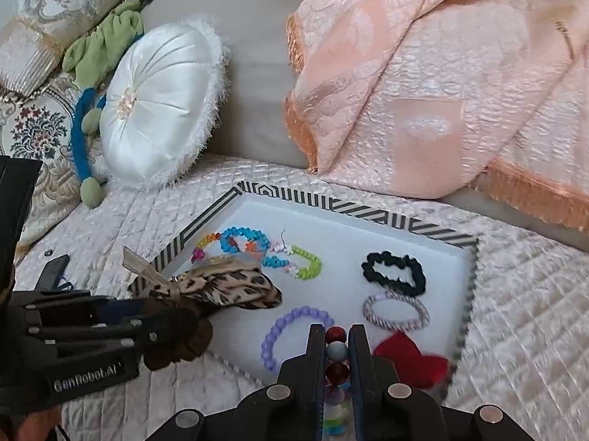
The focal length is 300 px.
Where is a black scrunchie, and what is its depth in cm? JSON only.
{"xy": [403, 287], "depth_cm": 29.1}
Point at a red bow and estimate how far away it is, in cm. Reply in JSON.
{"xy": [422, 371], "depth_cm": 19.7}
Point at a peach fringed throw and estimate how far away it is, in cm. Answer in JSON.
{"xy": [538, 69], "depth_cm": 22.3}
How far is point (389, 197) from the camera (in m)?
0.42
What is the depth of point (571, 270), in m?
0.29
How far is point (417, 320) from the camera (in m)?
0.27
